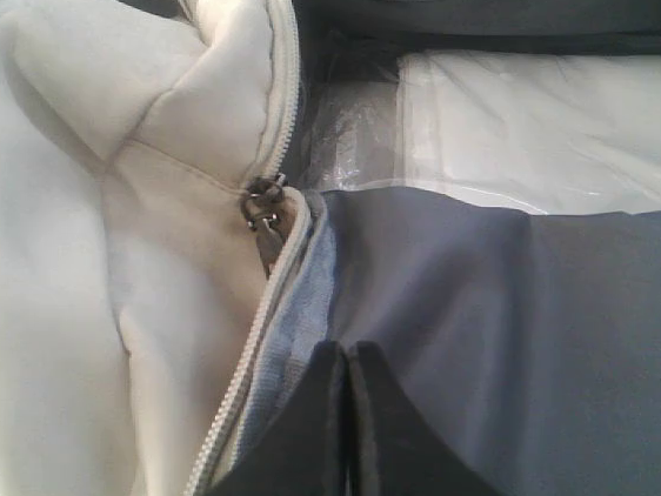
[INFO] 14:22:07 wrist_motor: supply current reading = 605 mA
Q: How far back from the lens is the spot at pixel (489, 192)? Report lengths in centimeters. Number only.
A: 26.6
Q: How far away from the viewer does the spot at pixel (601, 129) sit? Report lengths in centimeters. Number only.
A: 30.6
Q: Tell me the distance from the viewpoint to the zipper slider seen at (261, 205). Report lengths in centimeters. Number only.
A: 17.5
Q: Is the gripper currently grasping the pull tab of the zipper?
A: No, the gripper is not grasping the pull tab.
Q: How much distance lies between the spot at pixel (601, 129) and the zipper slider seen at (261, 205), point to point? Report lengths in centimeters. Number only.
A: 21.6
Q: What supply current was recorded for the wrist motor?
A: 605 mA
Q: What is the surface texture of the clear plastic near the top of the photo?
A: Wrinkled and shiny
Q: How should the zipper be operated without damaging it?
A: Grip the pull tab and slide gently along the track.
